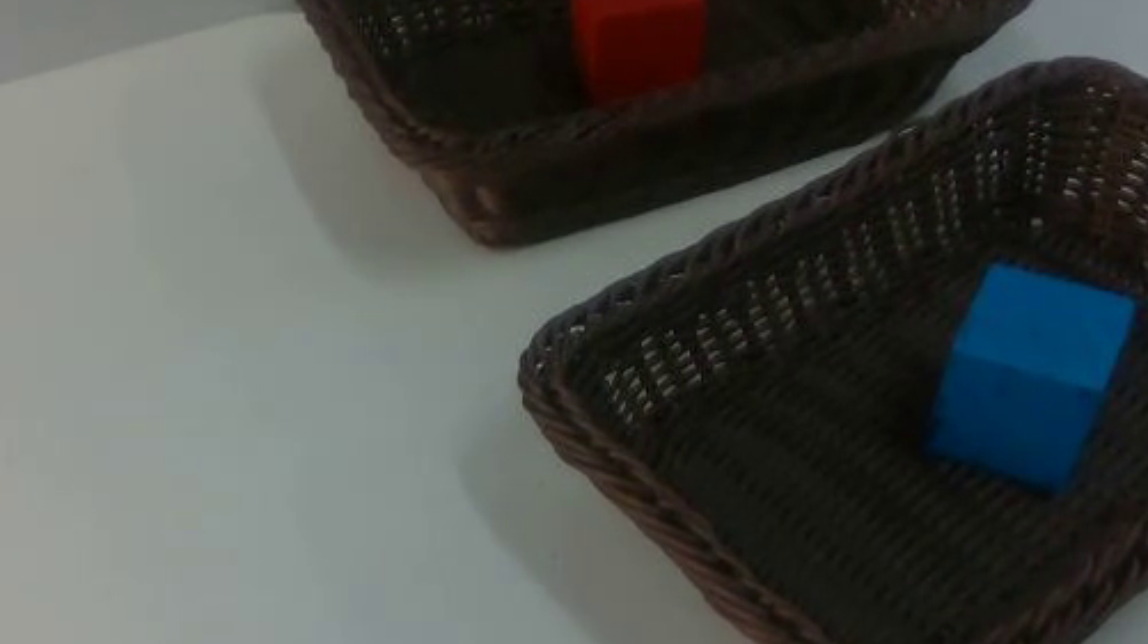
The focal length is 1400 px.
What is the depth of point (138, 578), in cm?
50.3
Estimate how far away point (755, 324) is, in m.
0.527
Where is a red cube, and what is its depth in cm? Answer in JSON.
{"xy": [635, 19], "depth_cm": 60.1}
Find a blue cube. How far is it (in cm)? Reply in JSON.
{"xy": [1029, 377], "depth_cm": 45.9}
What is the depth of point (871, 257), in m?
0.544
